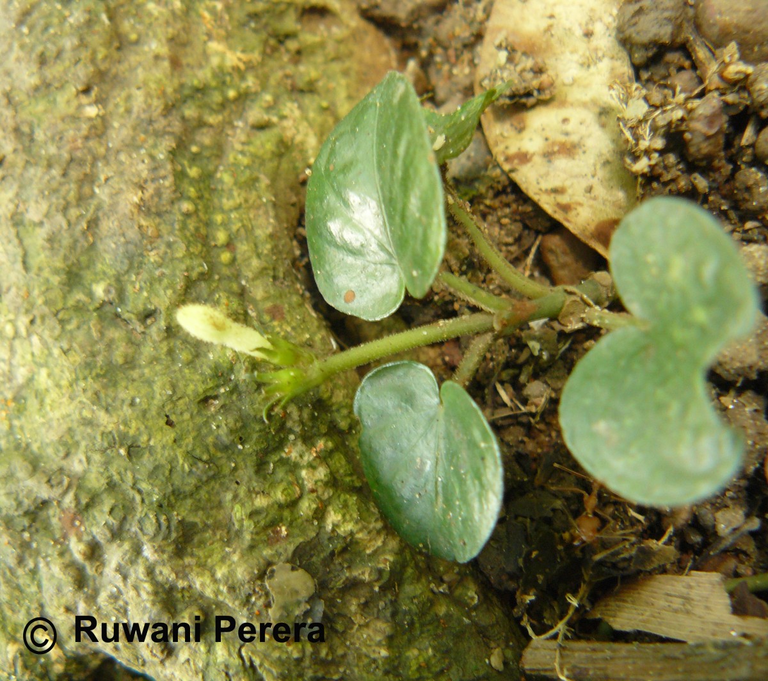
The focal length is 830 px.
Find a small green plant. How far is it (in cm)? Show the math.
Pixel: (445, 427)
Edges: (307, 239), (740, 446)
Apparent span = √((740 - 307)² + (446 - 239)²) = 480 px
Physical span ≈ 4.7 cm
Distance = focal length × physical span / apparent span = 830 × 4.7 / 480 = 8.1 cm
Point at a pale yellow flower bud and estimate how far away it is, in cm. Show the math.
Pixel: (221, 330)
Edges: (176, 311), (270, 349)
Apparent span = √((270 - 176)² + (349 - 311)²) = 101 px
Physical span ≈ 1.1 cm
Distance = focal length × physical span / apparent span = 830 × 1.1 / 101 = 9.0 cm
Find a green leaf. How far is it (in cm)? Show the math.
Pixel: (661, 361)
Edges: (638, 501), (687, 202)
Apparent span = √((687 - 638)² + (501 - 202)²) = 303 px
Physical span ≈ 2.5 cm
Distance = focal length × physical span / apparent span = 830 × 2.5 / 303 = 6.8 cm
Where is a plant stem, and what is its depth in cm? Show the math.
Pixel: (422, 338)
Edges: (256, 377), (600, 288)
Apparent span = √((600 - 256)² + (377 - 288)²) = 355 px
Physical span ≈ 3.9 cm
Distance = focal length × physical span / apparent span = 830 × 3.9 / 355 = 9.1 cm
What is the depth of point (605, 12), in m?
0.100
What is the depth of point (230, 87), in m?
0.101
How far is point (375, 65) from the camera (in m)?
0.117
